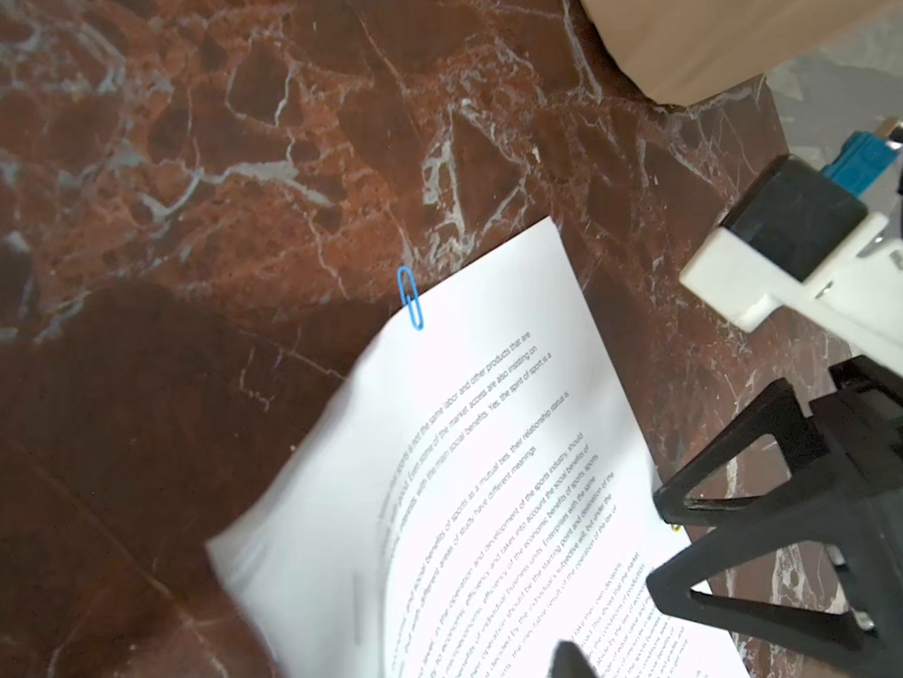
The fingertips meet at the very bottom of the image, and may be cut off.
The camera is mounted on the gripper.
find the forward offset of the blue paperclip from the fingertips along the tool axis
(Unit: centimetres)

10.1cm in the pointing direction.

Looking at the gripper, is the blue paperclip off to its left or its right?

Left, that's it.

